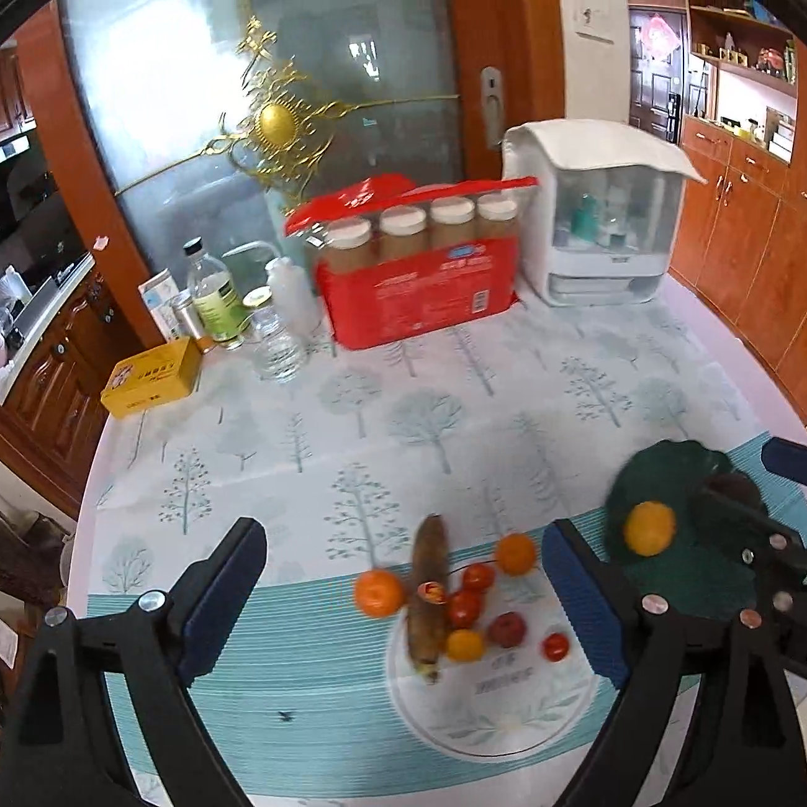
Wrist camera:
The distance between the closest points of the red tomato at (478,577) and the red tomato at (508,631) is 3 cm.
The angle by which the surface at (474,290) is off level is 83 degrees.
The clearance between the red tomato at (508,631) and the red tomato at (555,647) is 2 cm.
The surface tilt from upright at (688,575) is 90 degrees.
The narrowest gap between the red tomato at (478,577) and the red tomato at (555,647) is 7 cm.
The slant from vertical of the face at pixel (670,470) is 68 degrees.
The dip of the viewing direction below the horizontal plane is 49 degrees.
